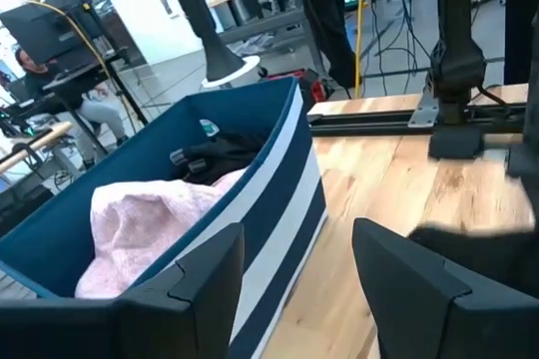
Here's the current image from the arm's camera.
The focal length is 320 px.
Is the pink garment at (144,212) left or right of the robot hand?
Left.
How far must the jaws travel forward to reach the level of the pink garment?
~0.221 m.
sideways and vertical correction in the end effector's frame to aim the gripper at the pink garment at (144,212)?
Left: 0.145 m; down: 0.095 m.
